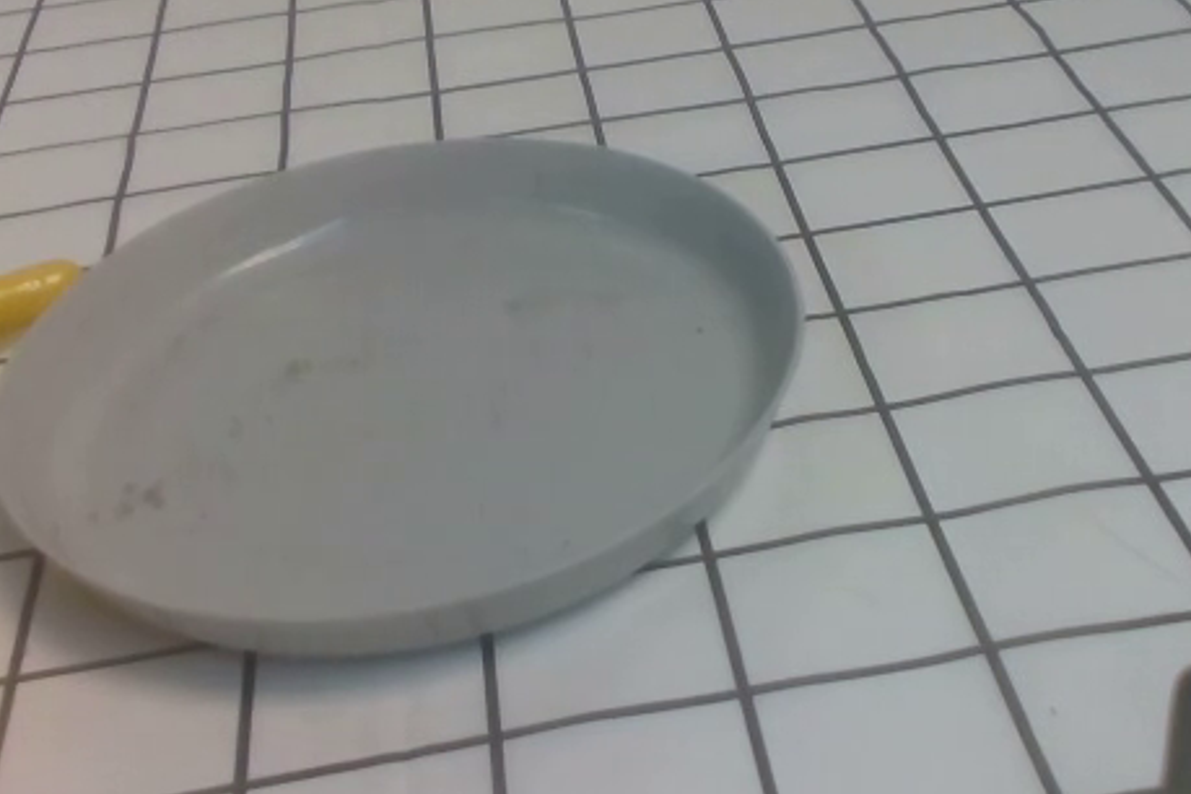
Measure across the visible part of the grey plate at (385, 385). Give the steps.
Physical span ≈ 19.4 cm
Edge pixels: (0, 507), (797, 294)
Span in the image = √((797 − 0)² + (507 − 294)²) = 825 px
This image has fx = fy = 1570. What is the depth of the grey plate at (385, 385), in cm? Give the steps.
Depth = focal length × physical span ÷ span in the image = 1570 × 19.4 ÷ 825 = 36.9 cm
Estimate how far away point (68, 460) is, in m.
0.382
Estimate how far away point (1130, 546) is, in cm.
34.7
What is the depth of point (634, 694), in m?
0.321
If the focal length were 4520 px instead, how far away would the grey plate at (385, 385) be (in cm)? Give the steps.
Depth = focal length × physical span ÷ span in the image = 4520 × 19.4 ÷ 825 = 106.3 cm
